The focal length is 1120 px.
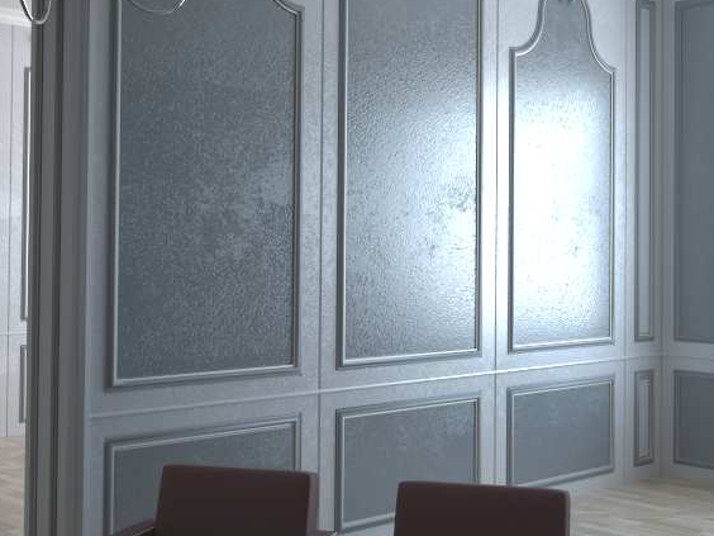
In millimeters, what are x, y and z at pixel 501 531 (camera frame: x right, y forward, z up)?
(367, 2838, -664)

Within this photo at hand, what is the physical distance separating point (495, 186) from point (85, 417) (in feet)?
7.20

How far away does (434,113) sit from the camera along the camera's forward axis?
4902 millimetres

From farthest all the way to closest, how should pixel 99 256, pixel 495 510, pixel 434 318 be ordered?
1. pixel 434 318
2. pixel 99 256
3. pixel 495 510

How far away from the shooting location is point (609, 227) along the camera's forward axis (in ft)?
18.8

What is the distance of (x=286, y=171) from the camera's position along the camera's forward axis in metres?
4.40

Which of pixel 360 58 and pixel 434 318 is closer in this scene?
pixel 360 58

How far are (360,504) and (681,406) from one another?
2160 millimetres

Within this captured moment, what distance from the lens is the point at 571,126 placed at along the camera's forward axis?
5.51m

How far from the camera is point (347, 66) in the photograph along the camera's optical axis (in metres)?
4.58

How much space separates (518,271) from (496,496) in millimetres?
2510

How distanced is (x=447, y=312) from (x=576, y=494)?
1.32 meters

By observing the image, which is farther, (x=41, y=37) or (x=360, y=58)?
(x=360, y=58)

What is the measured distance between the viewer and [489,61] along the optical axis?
512cm

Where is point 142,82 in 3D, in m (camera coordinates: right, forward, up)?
(-0.75, 3.99, 0.65)

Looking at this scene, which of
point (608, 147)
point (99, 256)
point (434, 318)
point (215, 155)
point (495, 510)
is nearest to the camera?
point (495, 510)

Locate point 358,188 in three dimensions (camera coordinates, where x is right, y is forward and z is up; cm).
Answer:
(1, 463, 33)

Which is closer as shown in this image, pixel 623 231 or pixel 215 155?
pixel 215 155

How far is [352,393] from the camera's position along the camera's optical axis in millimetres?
4632

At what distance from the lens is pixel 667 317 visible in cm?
601

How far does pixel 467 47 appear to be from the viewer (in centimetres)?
503

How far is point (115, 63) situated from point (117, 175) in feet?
1.25

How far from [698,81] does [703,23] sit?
1.02ft
